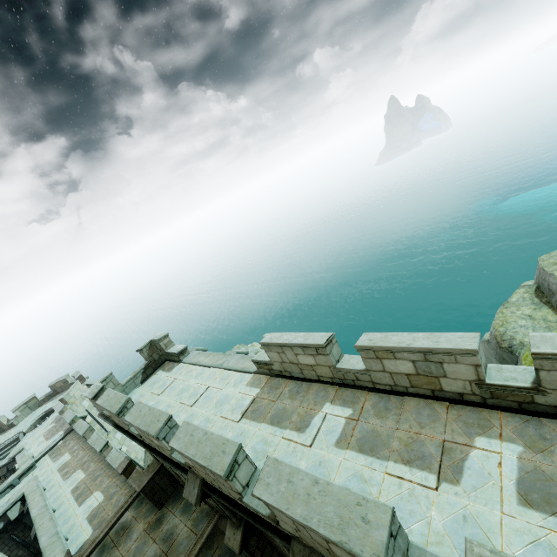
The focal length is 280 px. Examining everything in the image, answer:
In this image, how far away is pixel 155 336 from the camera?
14.2 meters

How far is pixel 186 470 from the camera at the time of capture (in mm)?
7363

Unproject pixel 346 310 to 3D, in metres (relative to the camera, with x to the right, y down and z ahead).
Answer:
(14.67, 6.82, 59.81)

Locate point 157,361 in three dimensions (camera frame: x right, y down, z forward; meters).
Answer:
(-6.11, 4.19, 14.02)

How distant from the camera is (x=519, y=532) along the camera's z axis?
3.79 metres

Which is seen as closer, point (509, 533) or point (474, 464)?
point (509, 533)

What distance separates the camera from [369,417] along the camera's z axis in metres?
6.34

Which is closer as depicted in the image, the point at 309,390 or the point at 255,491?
the point at 255,491

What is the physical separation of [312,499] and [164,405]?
8377 mm

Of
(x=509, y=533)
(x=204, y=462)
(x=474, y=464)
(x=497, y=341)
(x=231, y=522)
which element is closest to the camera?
(x=509, y=533)

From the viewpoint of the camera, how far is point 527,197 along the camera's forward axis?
5903cm

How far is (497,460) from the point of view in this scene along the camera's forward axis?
4.60 metres

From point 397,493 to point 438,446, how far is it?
44.2 inches

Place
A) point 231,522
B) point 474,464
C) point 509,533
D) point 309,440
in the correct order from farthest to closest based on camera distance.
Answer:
point 231,522
point 309,440
point 474,464
point 509,533

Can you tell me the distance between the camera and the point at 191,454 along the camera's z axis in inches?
237

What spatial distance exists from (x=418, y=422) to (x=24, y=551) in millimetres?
26730

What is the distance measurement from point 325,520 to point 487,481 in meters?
2.75

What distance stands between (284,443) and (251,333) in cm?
7012

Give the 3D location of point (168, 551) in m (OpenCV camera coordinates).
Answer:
(-4.18, 10.37, 10.59)

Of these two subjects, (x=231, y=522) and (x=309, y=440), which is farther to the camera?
(x=231, y=522)

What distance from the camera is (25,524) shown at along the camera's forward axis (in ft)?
57.7

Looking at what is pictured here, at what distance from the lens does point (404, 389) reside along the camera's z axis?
6367 millimetres

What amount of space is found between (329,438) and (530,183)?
101834mm
